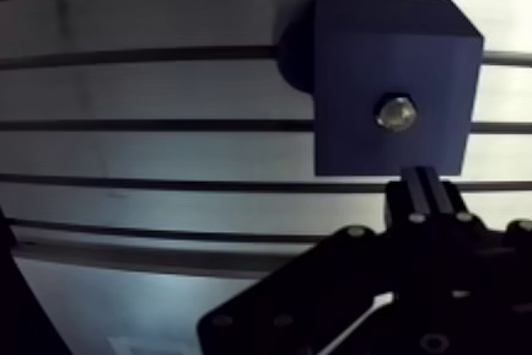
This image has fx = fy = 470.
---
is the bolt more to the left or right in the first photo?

right

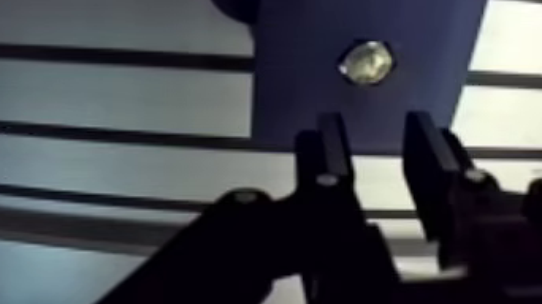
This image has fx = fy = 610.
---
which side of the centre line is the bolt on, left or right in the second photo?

right

